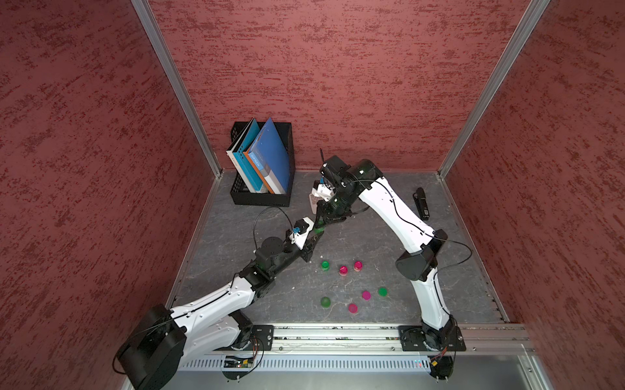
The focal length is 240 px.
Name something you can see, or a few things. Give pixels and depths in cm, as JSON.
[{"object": "green lid", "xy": [326, 302], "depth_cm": 82.6}, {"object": "orange spine book", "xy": [270, 190], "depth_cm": 102.0}, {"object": "blue book", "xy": [268, 151], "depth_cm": 92.4}, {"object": "black mesh file holder", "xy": [241, 194], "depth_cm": 109.7}, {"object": "black stapler", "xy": [419, 196], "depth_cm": 110.1}, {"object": "teal book", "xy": [240, 156], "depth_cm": 88.8}]
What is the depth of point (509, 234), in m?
0.825
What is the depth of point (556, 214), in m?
0.675
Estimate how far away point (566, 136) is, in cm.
64.5
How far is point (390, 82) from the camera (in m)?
0.902
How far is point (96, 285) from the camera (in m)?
0.594
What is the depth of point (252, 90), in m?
0.932
